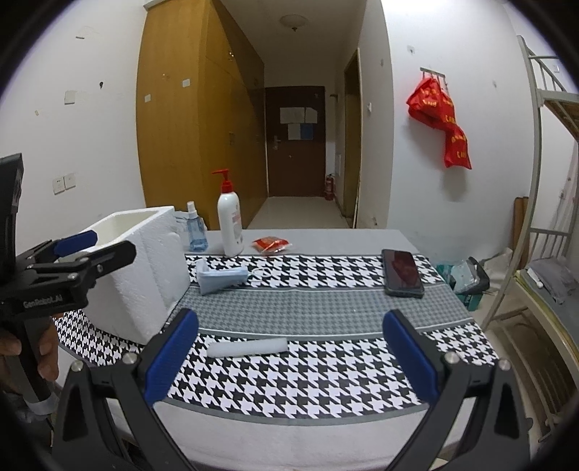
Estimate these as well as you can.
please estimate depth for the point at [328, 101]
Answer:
Approx. 10.6 feet.
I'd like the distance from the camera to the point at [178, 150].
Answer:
Approx. 4.4 feet.
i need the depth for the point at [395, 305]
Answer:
Approx. 1.1 feet.
